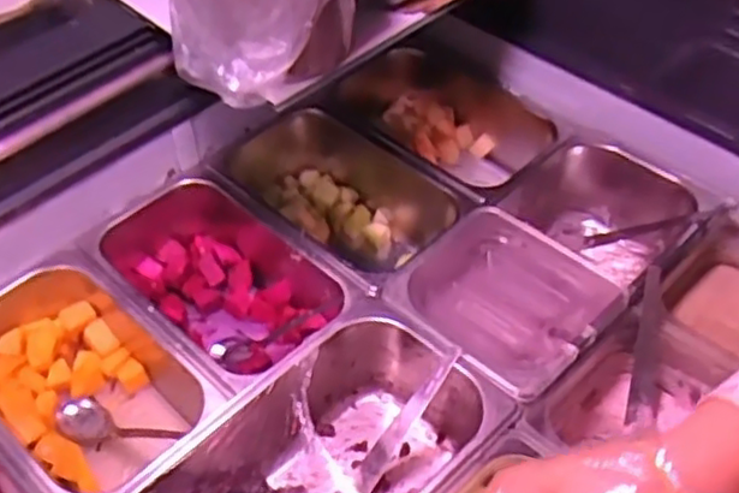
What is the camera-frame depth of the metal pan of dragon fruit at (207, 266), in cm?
81.3
